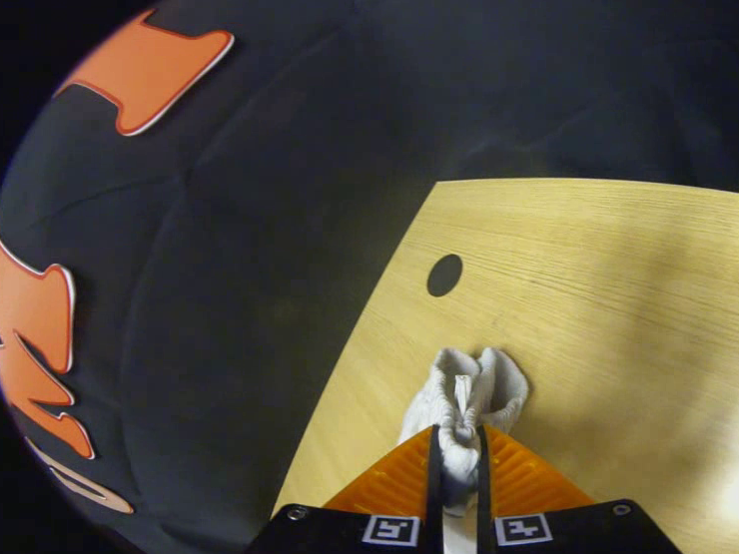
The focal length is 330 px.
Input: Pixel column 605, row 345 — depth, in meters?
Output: 0.146
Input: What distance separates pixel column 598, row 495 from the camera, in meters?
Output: 0.098
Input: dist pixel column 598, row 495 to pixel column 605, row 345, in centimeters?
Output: 10.5
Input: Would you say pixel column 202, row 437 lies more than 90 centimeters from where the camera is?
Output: nope
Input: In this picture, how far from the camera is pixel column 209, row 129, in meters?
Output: 0.307
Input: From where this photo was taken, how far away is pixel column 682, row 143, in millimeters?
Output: 299
